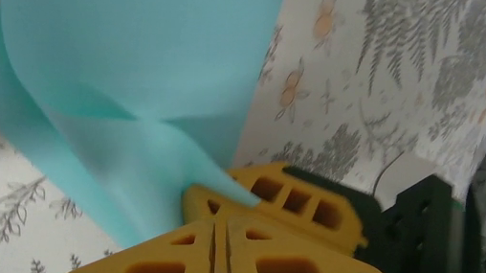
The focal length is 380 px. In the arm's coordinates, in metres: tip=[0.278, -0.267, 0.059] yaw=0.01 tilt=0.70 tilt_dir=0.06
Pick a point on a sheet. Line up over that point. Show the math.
Sheet: pixel (150, 10)
Spot straight below the gripper: (128, 157)
Error right in the image ≈ 0.013 m
Error up in the image ≈ 0.048 m
Image right, in the arm's axes = (cos(yaw), sin(yaw)) = (cos(0.01), sin(0.01)) = (1.000, 0.010)
Image up, in the arm's axes = (-sin(yaw), cos(yaw)) = (-0.010, 1.000)
Move = error right × image right + error up × image up = 0.013 × (1.000, 0.010) + 0.048 × (-0.010, 1.000) = (0.013, 0.048) m
New position = tip + move = (0.278, -0.267) + (0.013, 0.048) = (0.291, -0.219) m
Distance to move = √(0.013² + 0.048²) = 0.050 m
Lined up before moving (within 0.02 m)? 0.050 ≥ 0.02, so no
